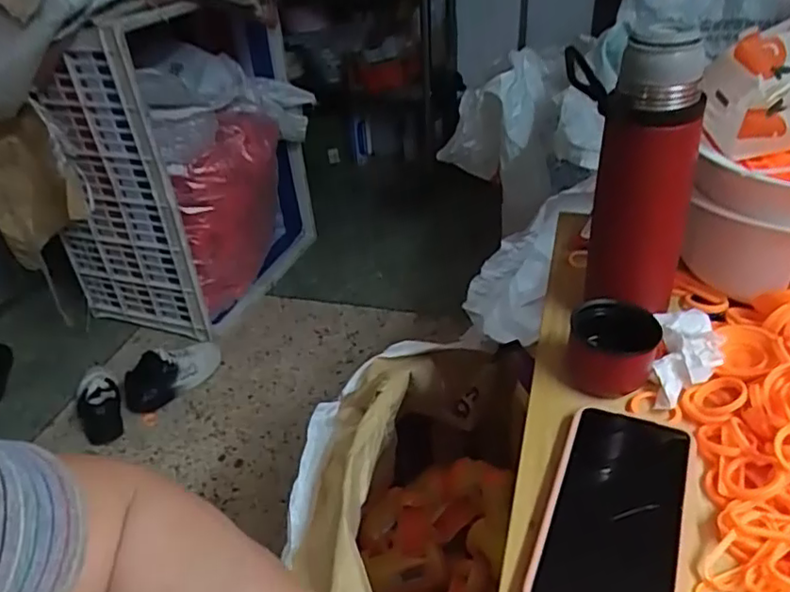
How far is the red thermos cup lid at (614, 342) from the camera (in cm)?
47.9
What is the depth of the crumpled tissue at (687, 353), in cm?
48.0
